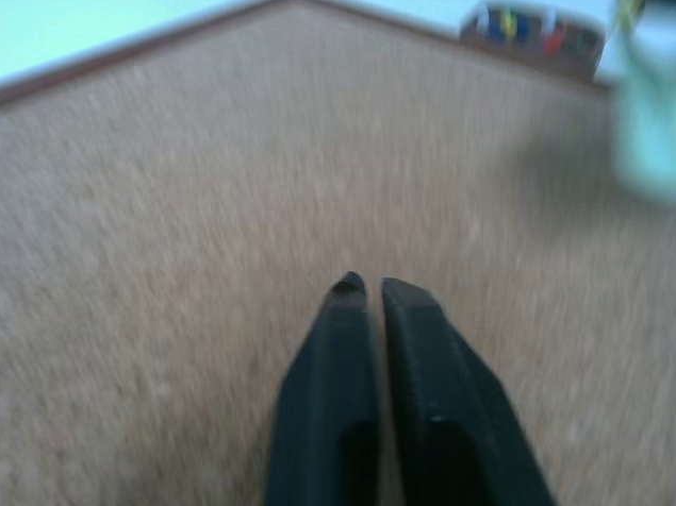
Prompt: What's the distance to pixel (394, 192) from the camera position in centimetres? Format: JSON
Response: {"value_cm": 14.7}

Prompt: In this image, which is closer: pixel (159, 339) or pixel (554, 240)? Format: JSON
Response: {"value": "pixel (159, 339)"}

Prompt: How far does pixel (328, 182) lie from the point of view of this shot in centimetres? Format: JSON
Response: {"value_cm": 14.9}

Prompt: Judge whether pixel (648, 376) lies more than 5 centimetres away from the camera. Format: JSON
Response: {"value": true}

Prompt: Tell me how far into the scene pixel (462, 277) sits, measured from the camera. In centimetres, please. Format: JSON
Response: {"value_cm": 12.2}

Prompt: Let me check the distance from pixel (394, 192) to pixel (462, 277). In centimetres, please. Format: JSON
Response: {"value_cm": 4.1}

